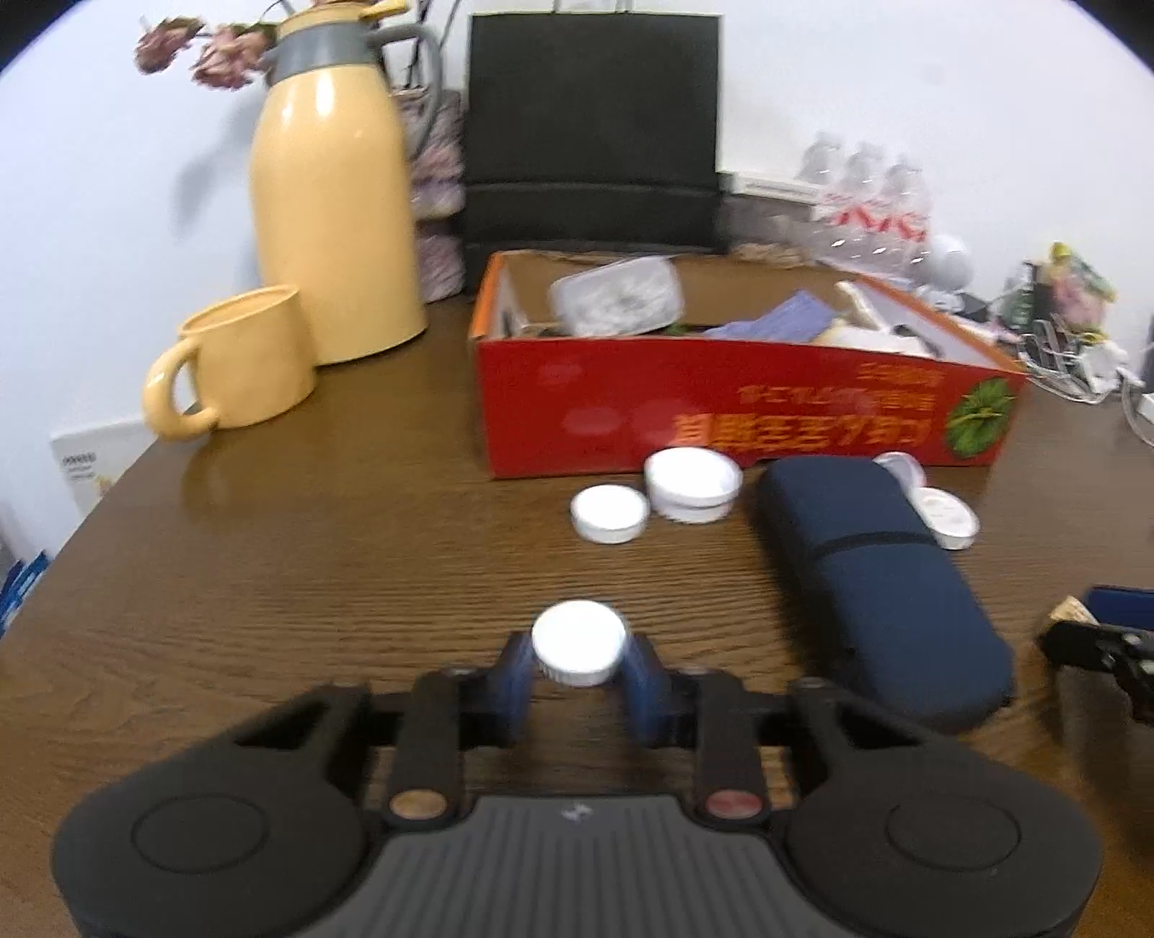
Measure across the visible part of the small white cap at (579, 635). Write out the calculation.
Real size ≈ 2.9 cm
Edge pixels: (563, 684), (591, 600)
Size in pixels = sqrt((591 - 563)^2 + (684 - 600)^2) = 89 px
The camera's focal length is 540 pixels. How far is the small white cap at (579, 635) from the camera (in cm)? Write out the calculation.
Depth = focal length * real size / size in pixels = 540 * 2.9 / 89 = 17.6 cm
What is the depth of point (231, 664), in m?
0.164
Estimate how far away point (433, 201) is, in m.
0.452
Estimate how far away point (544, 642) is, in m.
0.162
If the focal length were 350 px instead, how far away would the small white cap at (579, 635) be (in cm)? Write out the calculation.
Depth = focal length * real size / size in pixels = 350 * 2.9 / 89 = 11.4 cm
